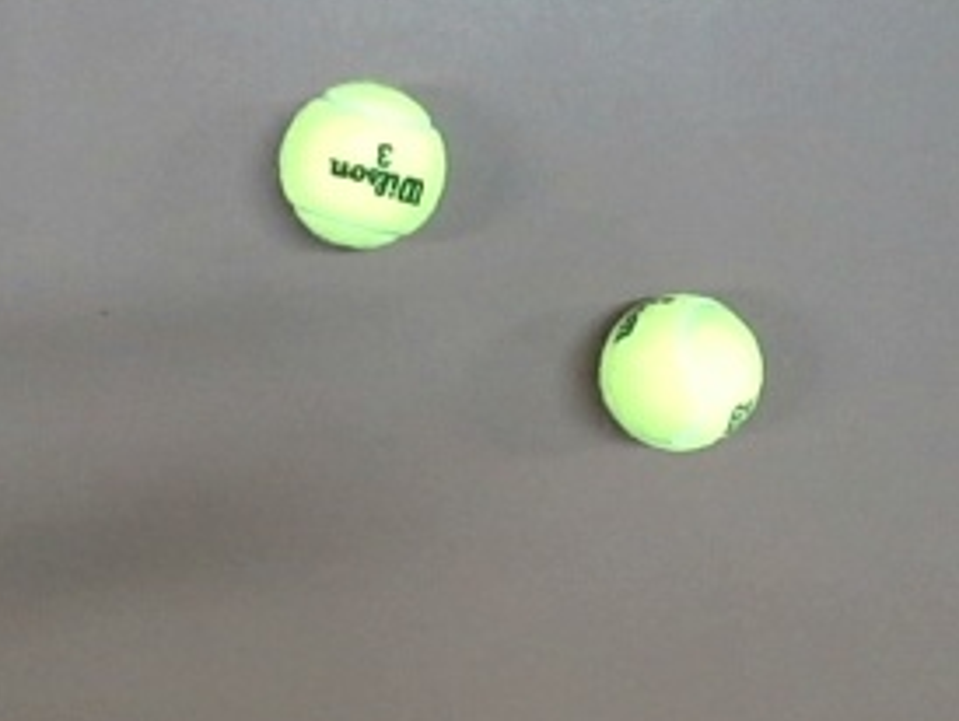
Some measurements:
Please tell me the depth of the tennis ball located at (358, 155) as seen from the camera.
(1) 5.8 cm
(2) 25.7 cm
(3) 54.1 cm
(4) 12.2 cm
3
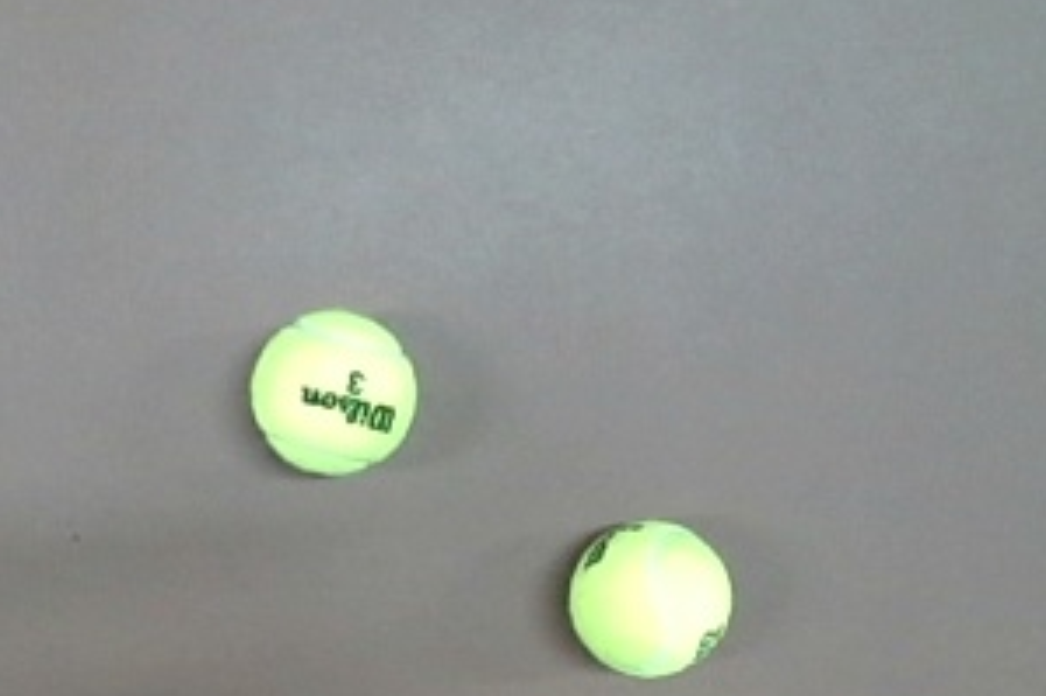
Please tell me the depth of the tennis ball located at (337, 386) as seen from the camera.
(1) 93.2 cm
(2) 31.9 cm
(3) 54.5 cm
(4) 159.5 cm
3
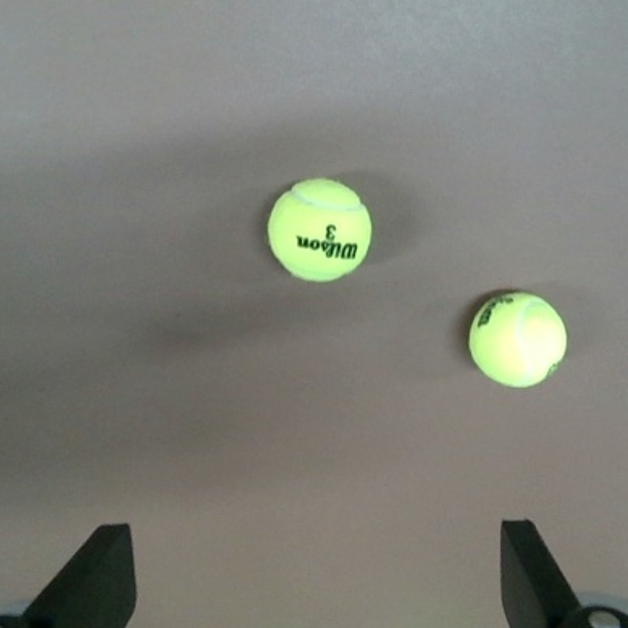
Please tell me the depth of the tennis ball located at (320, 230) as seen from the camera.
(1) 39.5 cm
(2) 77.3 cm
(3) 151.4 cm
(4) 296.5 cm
1
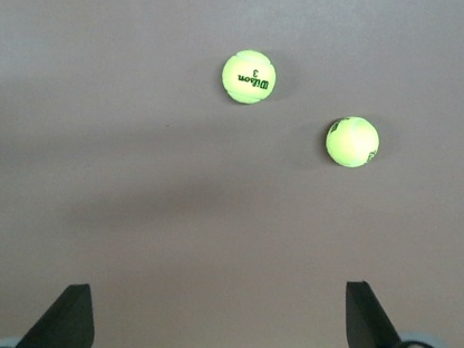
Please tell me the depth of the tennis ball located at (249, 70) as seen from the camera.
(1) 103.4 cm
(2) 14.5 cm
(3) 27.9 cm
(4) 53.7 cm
4
